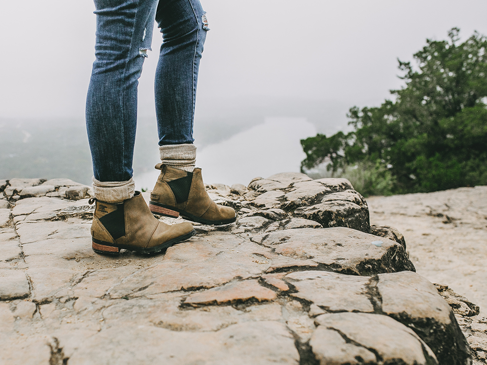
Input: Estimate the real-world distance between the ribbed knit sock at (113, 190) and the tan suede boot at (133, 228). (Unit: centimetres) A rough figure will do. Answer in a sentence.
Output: The estimated distance from the tan suede boot at (133, 228) to the ribbed knit sock at (113, 190) is 11 cm.
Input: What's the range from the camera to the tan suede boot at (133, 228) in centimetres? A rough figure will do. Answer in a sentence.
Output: From where the picture was taken, the tan suede boot at (133, 228) is about 101 cm away.
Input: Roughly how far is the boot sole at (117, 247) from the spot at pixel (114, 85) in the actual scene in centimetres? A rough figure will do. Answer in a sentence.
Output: Measured in 3D, the distance from the boot sole at (117, 247) to the spot at pixel (114, 85) is 41 cm.
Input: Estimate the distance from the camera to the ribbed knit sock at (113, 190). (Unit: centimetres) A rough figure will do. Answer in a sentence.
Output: The ribbed knit sock at (113, 190) has a depth from the camera of 96 cm.
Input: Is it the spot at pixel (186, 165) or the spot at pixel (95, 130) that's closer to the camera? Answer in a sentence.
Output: Measured from the camera, the closer of the spot at pixel (186, 165) and the spot at pixel (95, 130) is the spot at pixel (95, 130).
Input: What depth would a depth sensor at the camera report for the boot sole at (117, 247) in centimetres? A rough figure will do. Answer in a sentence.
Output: The camera sees the boot sole at (117, 247) at a depth of 102 cm.
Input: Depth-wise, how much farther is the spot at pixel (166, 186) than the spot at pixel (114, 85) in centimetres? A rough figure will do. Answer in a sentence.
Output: The additional distance from the camera to the spot at pixel (166, 186), beyond the spot at pixel (114, 85), is 23 cm.
